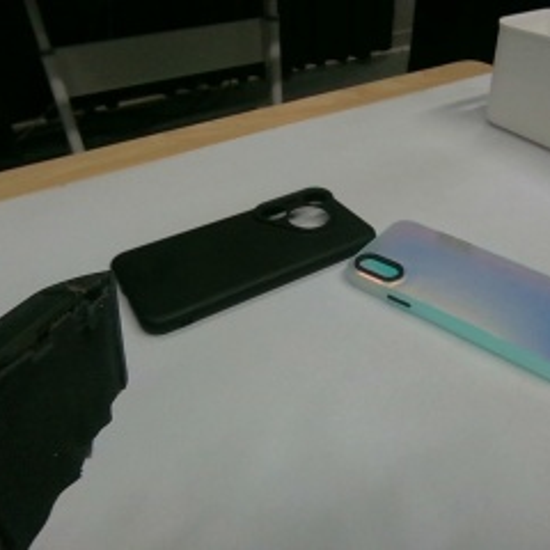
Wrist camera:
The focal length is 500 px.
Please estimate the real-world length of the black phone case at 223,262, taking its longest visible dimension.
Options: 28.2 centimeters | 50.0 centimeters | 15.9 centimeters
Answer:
15.9 centimeters
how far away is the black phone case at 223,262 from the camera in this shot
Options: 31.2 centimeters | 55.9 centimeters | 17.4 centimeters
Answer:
31.2 centimeters
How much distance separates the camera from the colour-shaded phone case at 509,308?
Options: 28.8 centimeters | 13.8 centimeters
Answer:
28.8 centimeters
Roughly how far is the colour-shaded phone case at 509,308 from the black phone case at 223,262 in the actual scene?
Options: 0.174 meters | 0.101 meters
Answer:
0.174 meters
